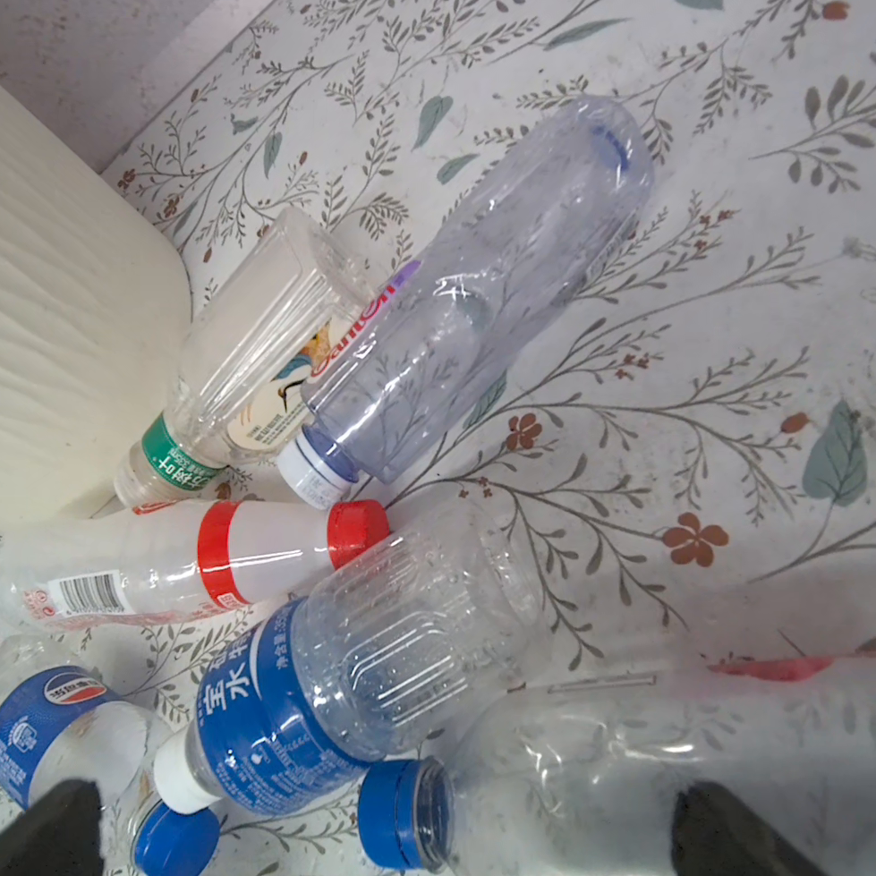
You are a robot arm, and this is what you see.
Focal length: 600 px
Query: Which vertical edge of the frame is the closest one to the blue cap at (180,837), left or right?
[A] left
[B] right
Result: [A]
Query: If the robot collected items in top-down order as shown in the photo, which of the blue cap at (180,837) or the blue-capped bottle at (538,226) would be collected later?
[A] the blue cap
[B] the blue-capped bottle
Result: [A]
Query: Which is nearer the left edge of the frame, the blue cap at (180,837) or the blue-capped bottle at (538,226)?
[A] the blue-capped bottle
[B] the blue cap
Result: [B]
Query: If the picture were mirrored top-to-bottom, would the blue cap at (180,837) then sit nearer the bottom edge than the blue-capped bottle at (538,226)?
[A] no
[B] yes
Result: [A]
